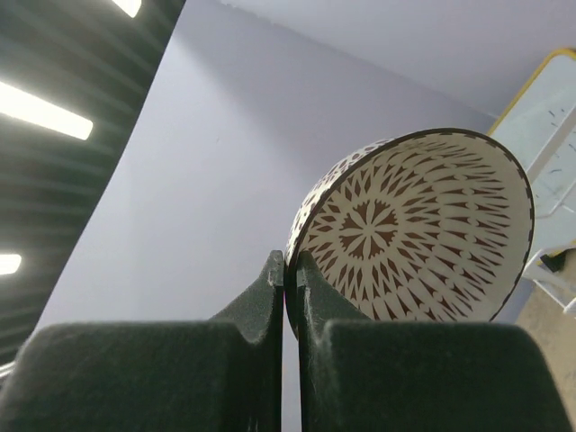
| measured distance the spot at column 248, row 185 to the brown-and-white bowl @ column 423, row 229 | 0.631 meters |
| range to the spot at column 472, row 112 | 0.685 meters |
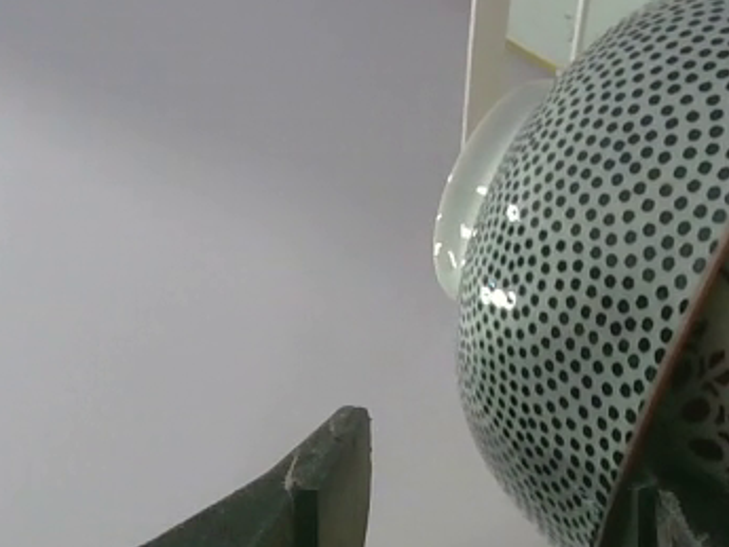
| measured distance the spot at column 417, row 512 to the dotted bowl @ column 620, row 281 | 0.665 meters |
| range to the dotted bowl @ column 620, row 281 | 0.104 meters |
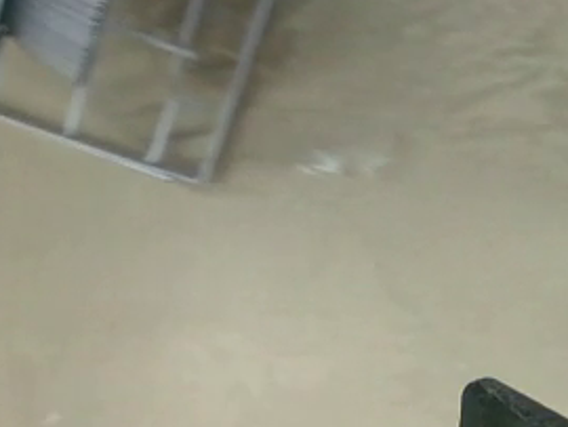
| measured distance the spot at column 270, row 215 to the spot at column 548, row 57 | 0.130 meters |
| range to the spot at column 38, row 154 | 0.430 meters |
